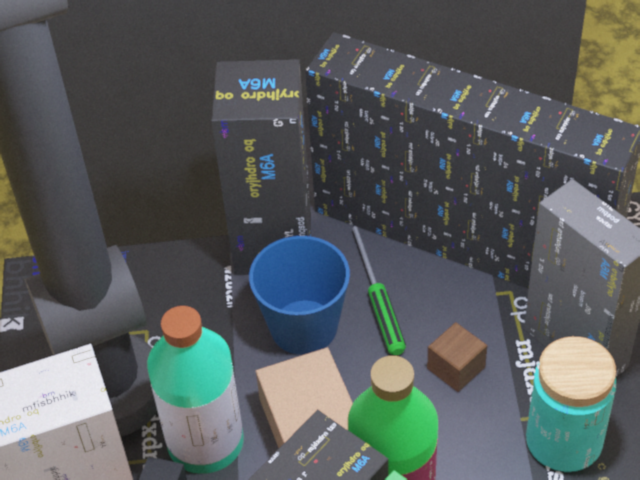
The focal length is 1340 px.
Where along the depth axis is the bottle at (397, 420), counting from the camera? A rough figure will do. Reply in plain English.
Approximately 95 cm.
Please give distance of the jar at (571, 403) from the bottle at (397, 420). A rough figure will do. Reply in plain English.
Close to 16 cm.
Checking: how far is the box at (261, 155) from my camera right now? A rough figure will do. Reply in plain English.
114 cm, roughly.
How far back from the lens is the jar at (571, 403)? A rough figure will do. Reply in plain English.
Looks like 104 cm.
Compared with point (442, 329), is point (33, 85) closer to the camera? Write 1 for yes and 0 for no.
1
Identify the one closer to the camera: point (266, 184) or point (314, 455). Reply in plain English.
Pretty sure it's point (314, 455).
